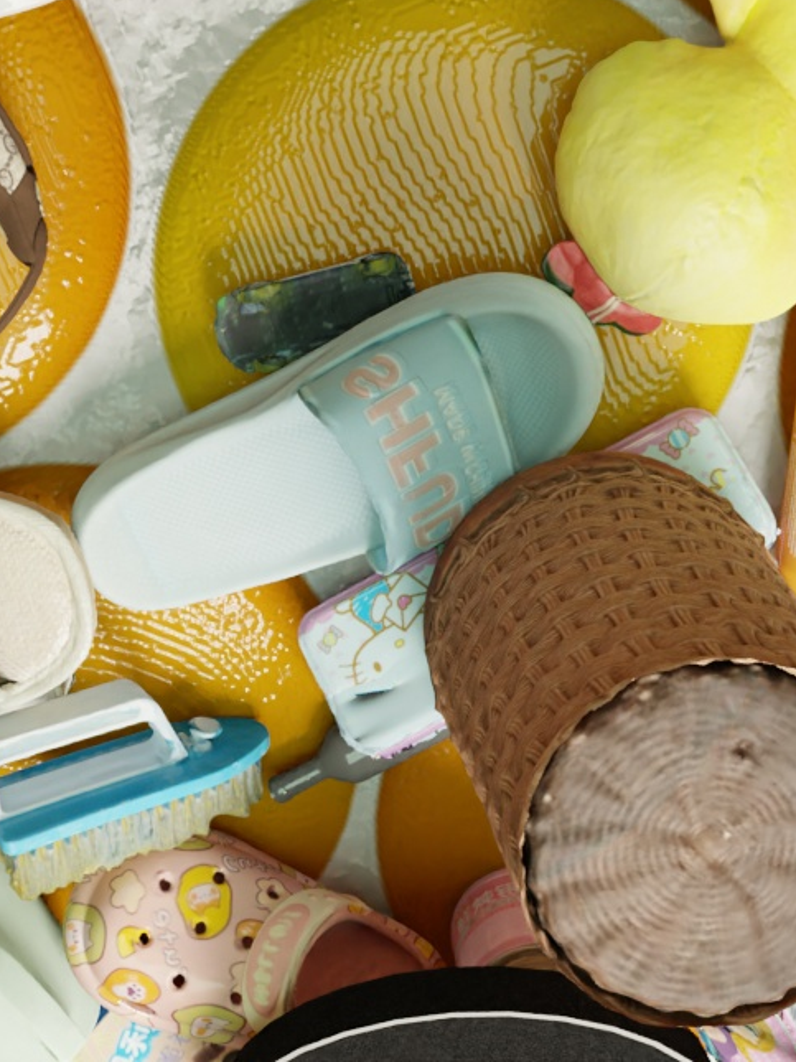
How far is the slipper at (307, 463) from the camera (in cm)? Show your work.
Opposite edges: (98, 594), (595, 329)
Actual size parallel to the image plane: about 24.1 cm
Apparent size = sqrt((595 - 98)^2 + (594 - 329)^2) = 563 px
Focal length: about 1510 px
Depth = focal length * actual size / apparent size = 1510 * 24.1 / 563 = 64.6 cm
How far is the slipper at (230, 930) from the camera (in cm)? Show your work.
Opposite edges: (64, 916), (440, 961)
Actual size parallel to the image plane: about 17.4 cm
Apparent size = sqrt((440 - 64)^2 + (961 - 916)^2) = 379 px
Depth = focal length * actual size / apparent size = 1510 * 17.4 / 379 = 69.3 cm
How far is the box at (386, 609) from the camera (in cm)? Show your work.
Opposite edges: (324, 697), (745, 470)
Actual size parallel to the image plane: about 21.3 cm
Apparent size = sqrt((745 - 324)^2 + (697 - 470)^2) = 478 px
Depth = focal length * actual size / apparent size = 1510 * 21.3 / 478 = 67.3 cm
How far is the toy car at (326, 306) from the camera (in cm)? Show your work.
Opposite edges: (220, 349), (402, 258)
Actual size parallel to the image plane: about 8.9 cm
Apparent size = sqrt((402 - 220)^2 + (349 - 258)^2) = 203 px
Depth = focal length * actual size / apparent size = 1510 * 8.9 / 203 = 66.2 cm
